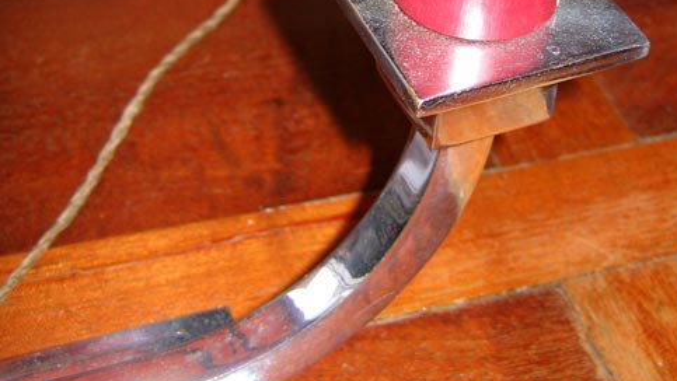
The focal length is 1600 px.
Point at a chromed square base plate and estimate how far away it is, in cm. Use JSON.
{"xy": [470, 62], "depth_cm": 31.3}
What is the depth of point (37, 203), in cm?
41.2
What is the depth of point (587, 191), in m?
0.423
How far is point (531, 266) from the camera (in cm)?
39.9
